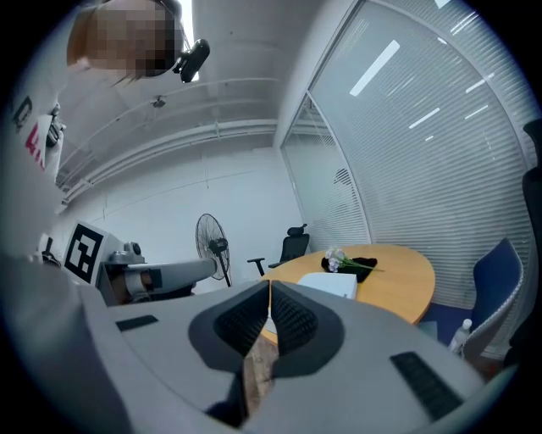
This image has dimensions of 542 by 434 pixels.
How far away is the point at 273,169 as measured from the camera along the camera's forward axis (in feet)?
7.448

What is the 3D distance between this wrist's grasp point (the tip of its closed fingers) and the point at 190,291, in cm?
11.7

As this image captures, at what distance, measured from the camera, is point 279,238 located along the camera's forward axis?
2053 mm

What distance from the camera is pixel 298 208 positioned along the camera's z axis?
214.5cm

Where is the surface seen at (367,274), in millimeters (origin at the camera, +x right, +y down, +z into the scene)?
(441, 270, 486)

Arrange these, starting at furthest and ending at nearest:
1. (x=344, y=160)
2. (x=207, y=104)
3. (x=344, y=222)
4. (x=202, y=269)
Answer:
(x=207, y=104), (x=344, y=222), (x=344, y=160), (x=202, y=269)

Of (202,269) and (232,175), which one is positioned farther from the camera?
(232,175)

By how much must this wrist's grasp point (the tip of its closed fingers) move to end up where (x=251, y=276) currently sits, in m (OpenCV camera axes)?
(-0.329, 0.913, 1.810)

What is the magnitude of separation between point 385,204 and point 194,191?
2496mm

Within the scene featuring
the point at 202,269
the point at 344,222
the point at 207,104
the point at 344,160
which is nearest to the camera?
the point at 202,269

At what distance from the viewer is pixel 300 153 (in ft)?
5.396

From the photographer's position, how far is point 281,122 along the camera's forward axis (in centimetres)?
180.6

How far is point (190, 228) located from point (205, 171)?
1024 mm

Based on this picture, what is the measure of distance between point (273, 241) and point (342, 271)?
150.0cm

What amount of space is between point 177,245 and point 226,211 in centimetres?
100.7

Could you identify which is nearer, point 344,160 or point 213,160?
point 344,160

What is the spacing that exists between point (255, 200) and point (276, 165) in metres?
0.798

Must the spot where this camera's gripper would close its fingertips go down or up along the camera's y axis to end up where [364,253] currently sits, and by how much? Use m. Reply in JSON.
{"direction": "down", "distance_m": 0.204}

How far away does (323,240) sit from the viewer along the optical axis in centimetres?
157.6

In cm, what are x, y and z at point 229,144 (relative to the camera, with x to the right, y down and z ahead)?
(-86.1, -141.8, 223.2)

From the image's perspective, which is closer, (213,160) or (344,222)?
(344,222)

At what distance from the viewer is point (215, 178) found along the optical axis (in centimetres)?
206.6

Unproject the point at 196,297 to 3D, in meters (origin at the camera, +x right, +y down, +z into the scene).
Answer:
(-0.049, 0.052, 0.066)

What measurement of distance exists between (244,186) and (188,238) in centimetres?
127.1

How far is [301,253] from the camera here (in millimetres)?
1500

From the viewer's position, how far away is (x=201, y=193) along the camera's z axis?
6.497 ft

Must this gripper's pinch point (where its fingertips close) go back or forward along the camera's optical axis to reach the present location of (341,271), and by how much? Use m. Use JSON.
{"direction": "forward", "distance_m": 0.478}
